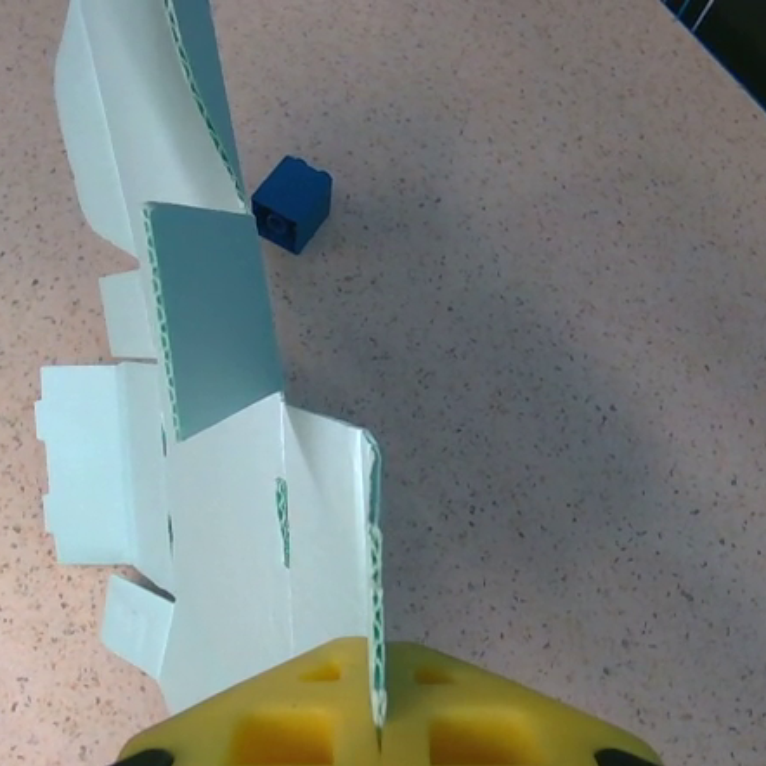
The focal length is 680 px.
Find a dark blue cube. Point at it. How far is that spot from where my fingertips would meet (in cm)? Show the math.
Where the fingertips would meet: pixel (381, 674), depth ~ 9.3 cm
Dark blue cube: pixel (293, 194), depth ~ 38.6 cm
Ahead = object depth - fingertip depth = 38.6 - 9.3 = 29.3 cm
Right of the fingertips ~ -4.6 cm
Down from the fingertips ~ -16.5 cm
Distance = sqrt(ahead**2 + right**2 + down**2) = sqrt(29.3**2 + (-4.6)**2 + (-16.5)**2) = 33.9 cm
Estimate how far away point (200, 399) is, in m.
0.12
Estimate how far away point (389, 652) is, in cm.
8.5
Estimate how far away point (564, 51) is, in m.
0.50
